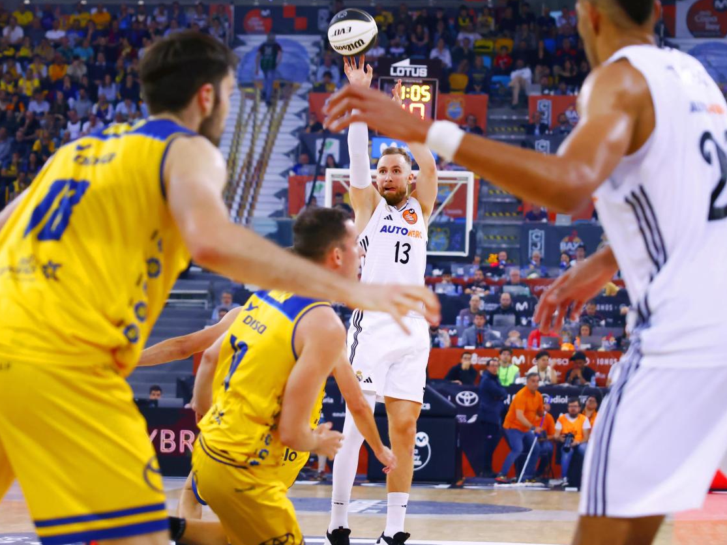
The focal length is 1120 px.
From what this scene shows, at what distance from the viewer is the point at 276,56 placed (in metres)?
27.6

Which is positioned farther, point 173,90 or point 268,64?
point 268,64

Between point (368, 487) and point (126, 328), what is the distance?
11050 mm

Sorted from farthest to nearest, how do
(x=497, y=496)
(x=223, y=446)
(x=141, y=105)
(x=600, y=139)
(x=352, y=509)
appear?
(x=141, y=105) → (x=497, y=496) → (x=352, y=509) → (x=223, y=446) → (x=600, y=139)

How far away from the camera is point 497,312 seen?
60.2ft

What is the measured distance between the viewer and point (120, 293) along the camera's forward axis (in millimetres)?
2970

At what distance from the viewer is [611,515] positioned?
2960mm

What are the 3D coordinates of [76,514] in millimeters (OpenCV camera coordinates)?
(-721, 607, 2804)

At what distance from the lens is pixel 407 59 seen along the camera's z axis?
22.6m

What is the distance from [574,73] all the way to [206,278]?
11921 millimetres

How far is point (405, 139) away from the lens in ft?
10.3

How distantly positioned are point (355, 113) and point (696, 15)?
89.5 feet

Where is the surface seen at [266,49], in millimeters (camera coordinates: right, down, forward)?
(-2400, -5518, 27697)

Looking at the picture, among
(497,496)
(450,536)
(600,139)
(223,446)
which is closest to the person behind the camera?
(600,139)

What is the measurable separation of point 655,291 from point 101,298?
1514 mm

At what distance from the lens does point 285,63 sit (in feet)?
91.7

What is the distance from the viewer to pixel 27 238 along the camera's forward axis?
301 centimetres

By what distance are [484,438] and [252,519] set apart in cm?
1074

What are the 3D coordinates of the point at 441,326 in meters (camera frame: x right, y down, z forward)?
(1.22, 0.85, 17.54)

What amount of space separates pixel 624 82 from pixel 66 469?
1811 mm

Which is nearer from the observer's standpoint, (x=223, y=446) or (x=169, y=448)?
(x=223, y=446)

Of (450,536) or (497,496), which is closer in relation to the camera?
(450,536)

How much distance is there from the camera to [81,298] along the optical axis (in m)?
2.91
